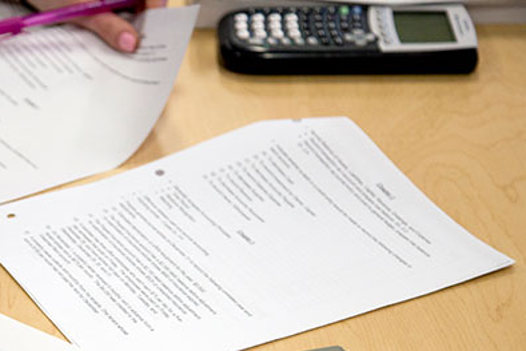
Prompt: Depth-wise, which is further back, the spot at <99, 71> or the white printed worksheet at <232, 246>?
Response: The spot at <99, 71>.

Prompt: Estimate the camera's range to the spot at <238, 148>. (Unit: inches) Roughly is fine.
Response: About 39 inches.

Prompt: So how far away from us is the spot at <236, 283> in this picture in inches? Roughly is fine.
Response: About 34 inches.

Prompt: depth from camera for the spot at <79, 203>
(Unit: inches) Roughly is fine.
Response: About 37 inches.

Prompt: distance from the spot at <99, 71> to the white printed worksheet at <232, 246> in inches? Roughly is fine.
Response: About 9 inches.

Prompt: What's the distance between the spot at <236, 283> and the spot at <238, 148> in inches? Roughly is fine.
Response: About 6 inches.

